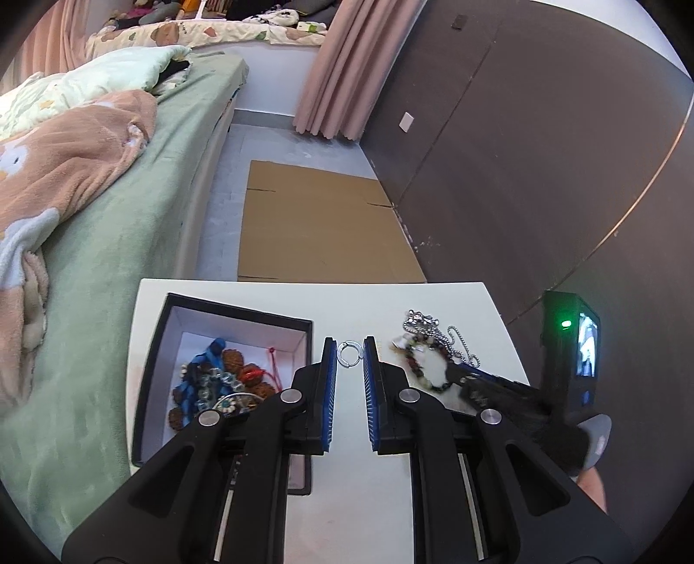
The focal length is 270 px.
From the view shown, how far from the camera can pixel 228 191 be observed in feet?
3.170

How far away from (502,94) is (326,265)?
2.873 ft

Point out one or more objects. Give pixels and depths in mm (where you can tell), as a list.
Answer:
- green-covered bed (108,243)
- small silver ring (349,354)
- black box (236,310): 170 mm

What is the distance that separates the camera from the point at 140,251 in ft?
0.761

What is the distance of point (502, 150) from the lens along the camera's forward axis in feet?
2.216

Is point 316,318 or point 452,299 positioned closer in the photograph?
point 316,318

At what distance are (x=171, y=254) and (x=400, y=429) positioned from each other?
1.326 feet

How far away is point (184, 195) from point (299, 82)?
4.217ft

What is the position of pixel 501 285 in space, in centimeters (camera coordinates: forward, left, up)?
(70.8, -46.3, -2.2)

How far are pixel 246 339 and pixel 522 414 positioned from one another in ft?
0.670

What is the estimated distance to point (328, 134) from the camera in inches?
56.13

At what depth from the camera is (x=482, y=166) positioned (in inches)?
29.90

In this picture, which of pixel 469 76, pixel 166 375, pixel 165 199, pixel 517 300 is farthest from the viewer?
pixel 469 76

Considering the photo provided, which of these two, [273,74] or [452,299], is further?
[273,74]

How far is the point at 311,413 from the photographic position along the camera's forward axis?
0.075 metres

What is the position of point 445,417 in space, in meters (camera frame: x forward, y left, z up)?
(0.067, -0.029, -0.041)

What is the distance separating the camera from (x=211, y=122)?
56.3 cm

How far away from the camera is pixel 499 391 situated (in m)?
0.149
